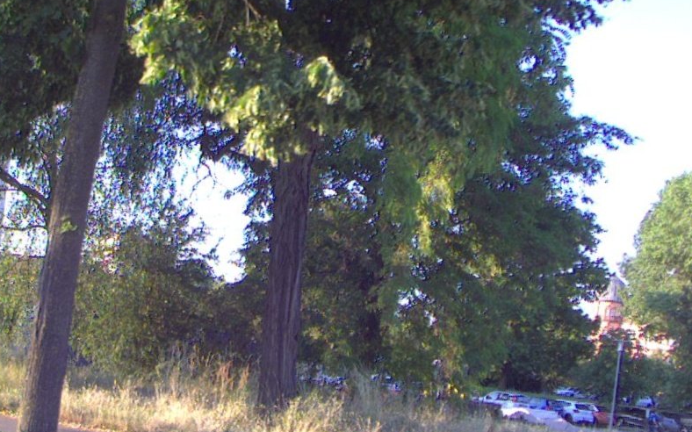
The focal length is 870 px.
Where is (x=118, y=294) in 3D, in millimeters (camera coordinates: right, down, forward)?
(-5879, 1890, 21965)

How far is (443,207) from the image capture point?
13507 millimetres

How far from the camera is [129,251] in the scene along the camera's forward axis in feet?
71.3

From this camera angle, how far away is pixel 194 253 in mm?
24338

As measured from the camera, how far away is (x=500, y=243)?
22.8 meters

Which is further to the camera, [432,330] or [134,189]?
[432,330]

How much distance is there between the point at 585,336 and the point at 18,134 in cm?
6324

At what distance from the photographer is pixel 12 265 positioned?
2158 cm

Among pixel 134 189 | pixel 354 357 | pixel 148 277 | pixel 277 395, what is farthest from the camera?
pixel 148 277

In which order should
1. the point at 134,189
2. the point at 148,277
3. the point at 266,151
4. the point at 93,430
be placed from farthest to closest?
the point at 148,277 → the point at 134,189 → the point at 93,430 → the point at 266,151

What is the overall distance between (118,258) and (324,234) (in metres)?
5.97

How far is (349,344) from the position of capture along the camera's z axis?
22.3 metres

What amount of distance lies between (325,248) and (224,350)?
14.8 feet

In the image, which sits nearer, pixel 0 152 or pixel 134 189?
pixel 0 152

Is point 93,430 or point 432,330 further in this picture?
point 432,330

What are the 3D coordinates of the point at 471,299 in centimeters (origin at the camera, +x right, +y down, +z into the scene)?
(329, 223, 2439)

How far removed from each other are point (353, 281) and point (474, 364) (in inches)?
153

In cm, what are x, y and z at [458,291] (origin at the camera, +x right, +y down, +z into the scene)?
(273, 185, 2227)

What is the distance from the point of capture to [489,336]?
23.0m

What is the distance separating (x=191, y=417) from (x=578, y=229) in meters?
14.3

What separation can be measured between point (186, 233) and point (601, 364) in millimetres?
42501

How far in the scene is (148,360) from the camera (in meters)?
23.4

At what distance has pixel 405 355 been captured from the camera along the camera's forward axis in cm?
2213
